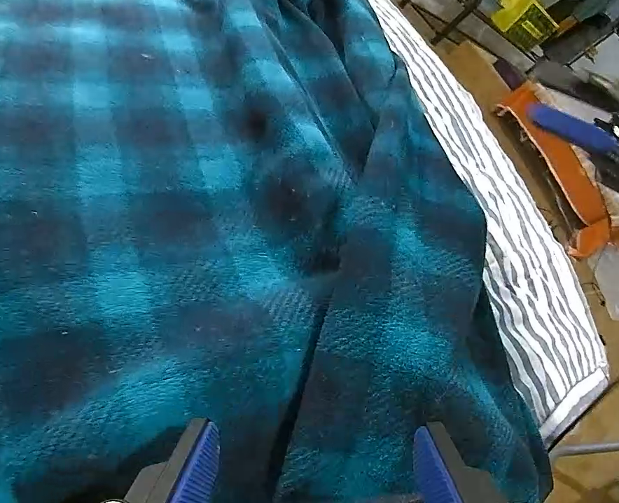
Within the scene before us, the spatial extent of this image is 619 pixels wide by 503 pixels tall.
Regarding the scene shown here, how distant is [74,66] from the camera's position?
0.194 meters

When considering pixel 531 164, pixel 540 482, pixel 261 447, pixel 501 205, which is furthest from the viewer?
pixel 531 164

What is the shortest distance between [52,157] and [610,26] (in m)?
2.771

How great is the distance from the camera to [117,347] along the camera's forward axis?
0.435 feet

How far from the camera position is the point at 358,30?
0.328m

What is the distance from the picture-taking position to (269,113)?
222 millimetres

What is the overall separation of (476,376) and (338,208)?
0.349 feet

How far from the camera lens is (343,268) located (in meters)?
0.184

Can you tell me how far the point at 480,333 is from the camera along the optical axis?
0.225 m

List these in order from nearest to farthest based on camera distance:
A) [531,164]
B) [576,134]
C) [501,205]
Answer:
[576,134] → [501,205] → [531,164]

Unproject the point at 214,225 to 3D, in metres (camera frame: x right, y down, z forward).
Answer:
(-0.042, -0.012, 0.187)

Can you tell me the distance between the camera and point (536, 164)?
66.42 inches

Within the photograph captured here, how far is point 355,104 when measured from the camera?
0.968 ft

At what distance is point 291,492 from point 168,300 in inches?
3.24

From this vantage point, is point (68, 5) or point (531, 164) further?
point (531, 164)

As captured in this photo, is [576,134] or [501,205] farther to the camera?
[501,205]

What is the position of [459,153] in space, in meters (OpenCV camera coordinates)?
(0.149, -0.102, 0.407)

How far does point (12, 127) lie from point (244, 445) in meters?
0.171

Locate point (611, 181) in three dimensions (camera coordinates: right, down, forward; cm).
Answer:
(21.7, -6.0, 25.5)

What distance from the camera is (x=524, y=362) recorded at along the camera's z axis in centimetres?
26.8

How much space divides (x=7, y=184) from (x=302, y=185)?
0.133 metres

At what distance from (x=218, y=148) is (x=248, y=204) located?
37mm

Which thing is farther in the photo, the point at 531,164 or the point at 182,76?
the point at 531,164
